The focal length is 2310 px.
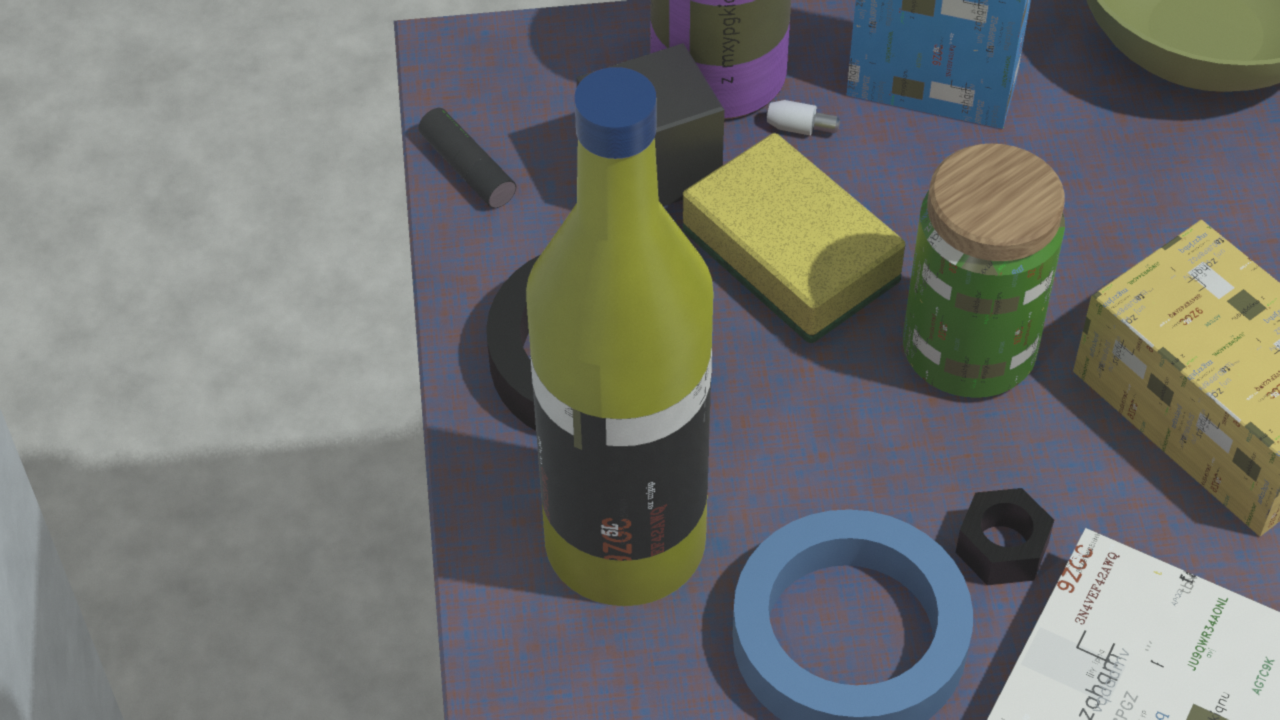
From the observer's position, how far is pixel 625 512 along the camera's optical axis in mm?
1001

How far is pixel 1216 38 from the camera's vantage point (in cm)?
127.2

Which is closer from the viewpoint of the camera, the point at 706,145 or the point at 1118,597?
the point at 1118,597

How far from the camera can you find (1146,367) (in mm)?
1087

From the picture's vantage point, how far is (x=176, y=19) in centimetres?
251.9

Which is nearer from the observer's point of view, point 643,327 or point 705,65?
point 643,327

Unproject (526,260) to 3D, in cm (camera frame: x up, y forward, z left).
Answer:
(5.1, 118.7, 5.8)

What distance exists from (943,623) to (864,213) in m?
0.23

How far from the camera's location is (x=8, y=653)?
1.51 metres

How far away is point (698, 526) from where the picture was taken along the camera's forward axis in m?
1.05

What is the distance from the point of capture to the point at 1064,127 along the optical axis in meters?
1.24

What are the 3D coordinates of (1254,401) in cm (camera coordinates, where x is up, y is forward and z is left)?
(-1.9, 105.5, -28.0)

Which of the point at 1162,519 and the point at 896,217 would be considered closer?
the point at 1162,519

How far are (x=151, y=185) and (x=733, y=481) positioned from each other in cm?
140.5

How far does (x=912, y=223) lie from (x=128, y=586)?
111.2 cm

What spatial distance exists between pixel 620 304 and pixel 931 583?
23.3 centimetres

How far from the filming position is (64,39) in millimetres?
2502
